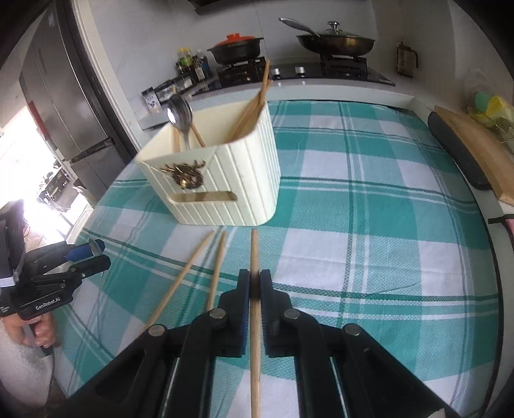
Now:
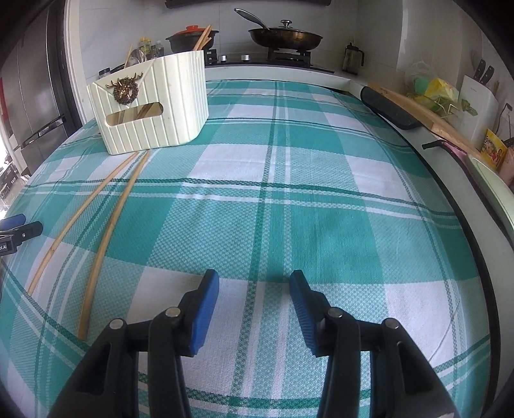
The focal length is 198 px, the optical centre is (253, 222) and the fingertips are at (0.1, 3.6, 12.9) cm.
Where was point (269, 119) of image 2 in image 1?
[345, 181]
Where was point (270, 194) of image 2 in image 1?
[348, 307]
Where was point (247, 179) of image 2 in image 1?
[329, 288]
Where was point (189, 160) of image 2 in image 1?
[272, 254]
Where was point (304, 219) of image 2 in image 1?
[370, 334]
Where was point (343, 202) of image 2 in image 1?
[405, 312]
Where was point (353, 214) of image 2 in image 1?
[409, 326]
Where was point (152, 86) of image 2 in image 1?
[220, 176]
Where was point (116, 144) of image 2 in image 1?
[185, 217]
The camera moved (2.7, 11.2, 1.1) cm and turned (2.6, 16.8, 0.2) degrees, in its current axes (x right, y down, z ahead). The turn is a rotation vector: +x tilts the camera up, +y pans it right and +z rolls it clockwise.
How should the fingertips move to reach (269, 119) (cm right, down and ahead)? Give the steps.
In image 1: (345, 181)
Lens distortion: too large to triangulate
Estimated depth ≈ 27.4 cm
Right of the camera ≈ 2.4 cm
Down from the camera ≈ -15.8 cm
Offset = (right, down, depth) - fingertips = (2.4, -15.8, 27.4) - (0.1, 3.6, 12.9) = (2.3, -19.4, 14.5) cm
Would closing now pinch that exact spot? no
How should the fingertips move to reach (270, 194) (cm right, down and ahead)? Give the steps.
In image 1: (348, 307)
Lens distortion: too large to triangulate
Estimated depth ≈ 16.4 cm
Right of the camera = (x - centre x) · depth / focal length = (270 - 253) · 16.4 / 198 = 1.4 cm
Down from the camera = (y - centre y) · depth / focal length = (194 - 222) · 16.4 / 198 = -2.3 cm
Offset = (right, down, depth) - fingertips = (1.4, -2.3, 16.4) - (0.1, 3.6, 12.9) = (1.3, -5.9, 3.5) cm
Would closing now pinch that exact spot? no
